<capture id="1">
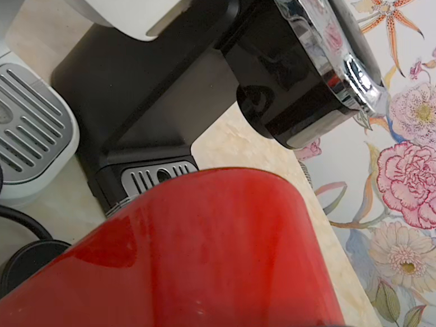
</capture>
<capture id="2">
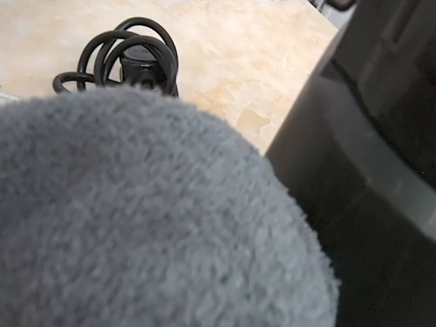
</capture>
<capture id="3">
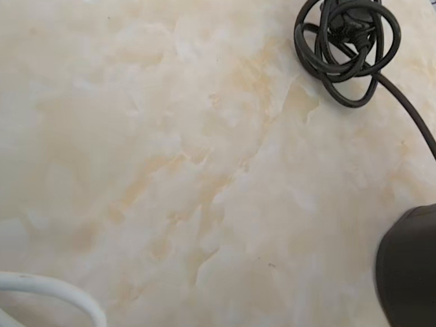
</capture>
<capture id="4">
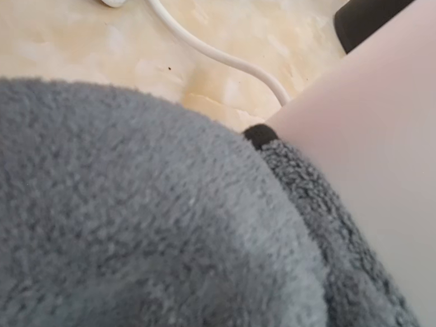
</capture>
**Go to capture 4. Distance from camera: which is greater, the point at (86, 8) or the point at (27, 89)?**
the point at (86, 8)

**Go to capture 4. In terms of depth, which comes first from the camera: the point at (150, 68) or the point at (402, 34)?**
the point at (402, 34)

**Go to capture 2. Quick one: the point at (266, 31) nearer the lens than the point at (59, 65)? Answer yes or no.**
no

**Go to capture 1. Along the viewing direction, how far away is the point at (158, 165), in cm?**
37.2 centimeters

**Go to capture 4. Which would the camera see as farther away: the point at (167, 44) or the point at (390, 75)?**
the point at (167, 44)

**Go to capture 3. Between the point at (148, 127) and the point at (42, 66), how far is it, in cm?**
6.7 centimeters

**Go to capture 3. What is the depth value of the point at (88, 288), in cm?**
20.8 centimeters

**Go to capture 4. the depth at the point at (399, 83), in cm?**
7.1 centimeters

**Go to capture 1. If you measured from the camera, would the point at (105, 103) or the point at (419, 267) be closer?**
the point at (105, 103)

